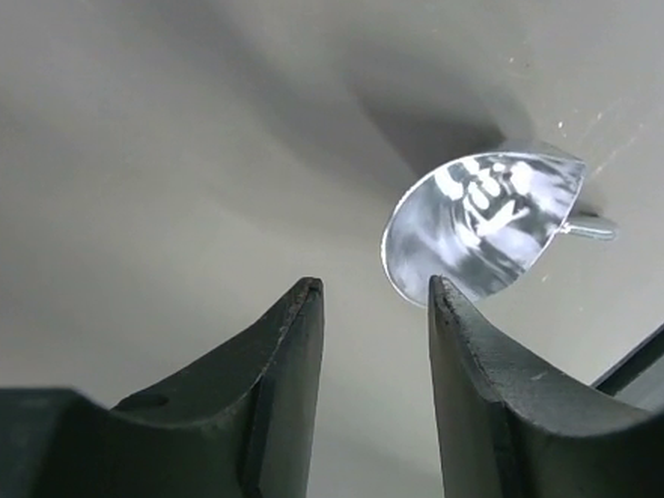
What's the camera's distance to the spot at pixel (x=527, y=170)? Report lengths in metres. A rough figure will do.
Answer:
~0.22 m
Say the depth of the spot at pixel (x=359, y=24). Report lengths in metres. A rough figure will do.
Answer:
~0.18 m
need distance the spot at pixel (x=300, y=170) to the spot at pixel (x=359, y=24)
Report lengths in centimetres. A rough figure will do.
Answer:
~5 cm
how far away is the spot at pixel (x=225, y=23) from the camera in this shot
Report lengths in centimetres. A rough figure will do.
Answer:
~16 cm
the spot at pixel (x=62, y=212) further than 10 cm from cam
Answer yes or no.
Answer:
yes
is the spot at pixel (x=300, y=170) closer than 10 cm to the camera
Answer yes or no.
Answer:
no
